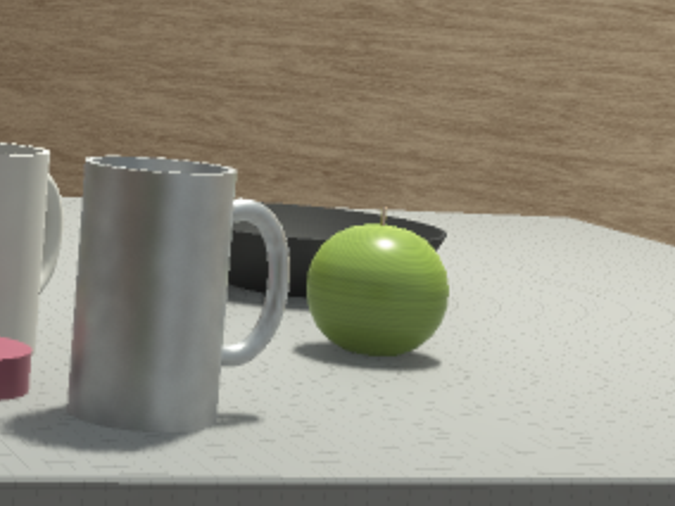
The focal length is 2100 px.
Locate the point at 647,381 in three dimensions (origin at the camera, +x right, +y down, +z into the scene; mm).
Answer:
(163, 67, 1148)

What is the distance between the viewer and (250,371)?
3.495ft

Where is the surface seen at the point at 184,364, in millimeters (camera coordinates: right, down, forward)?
(-66, 48, 906)

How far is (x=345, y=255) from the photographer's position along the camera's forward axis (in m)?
1.12

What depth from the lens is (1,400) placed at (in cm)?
93.8

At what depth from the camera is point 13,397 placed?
37.16 inches

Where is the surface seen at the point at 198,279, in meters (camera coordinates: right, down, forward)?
(-0.059, 0.011, 0.904)

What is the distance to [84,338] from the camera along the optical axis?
911mm

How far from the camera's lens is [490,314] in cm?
133.0

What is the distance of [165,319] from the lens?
89.9 centimetres

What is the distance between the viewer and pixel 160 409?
35.62 inches

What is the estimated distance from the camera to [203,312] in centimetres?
90.9
